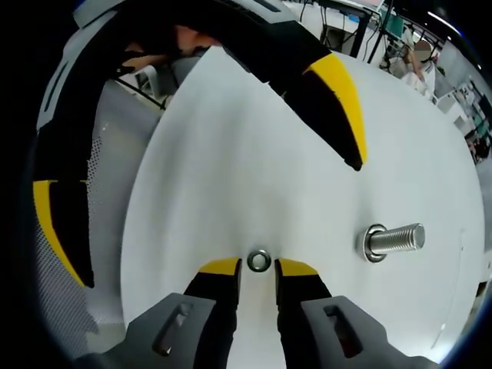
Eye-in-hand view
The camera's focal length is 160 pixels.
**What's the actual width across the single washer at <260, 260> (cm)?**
1.9 cm

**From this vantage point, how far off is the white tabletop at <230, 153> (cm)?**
15.7 cm

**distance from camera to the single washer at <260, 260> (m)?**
0.121 m

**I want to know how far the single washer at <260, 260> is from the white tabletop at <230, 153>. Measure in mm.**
103 mm

